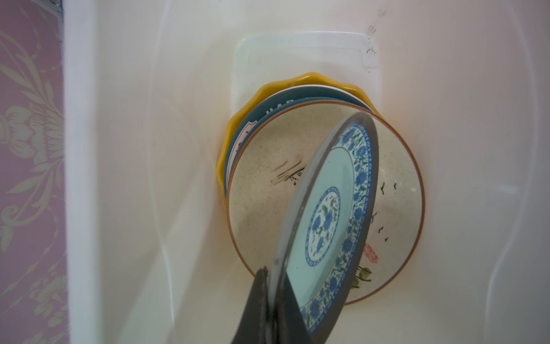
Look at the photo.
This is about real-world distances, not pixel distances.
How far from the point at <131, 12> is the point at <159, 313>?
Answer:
About 16 centimetres, straight-line.
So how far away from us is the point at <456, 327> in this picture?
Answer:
It's 13 centimetres away.
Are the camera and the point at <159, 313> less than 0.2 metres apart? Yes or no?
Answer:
yes
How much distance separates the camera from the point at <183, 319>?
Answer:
Roughly 14 centimetres.
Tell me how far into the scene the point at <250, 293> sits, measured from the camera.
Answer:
About 8 centimetres.
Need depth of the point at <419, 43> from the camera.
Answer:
Estimated at 17 centimetres.
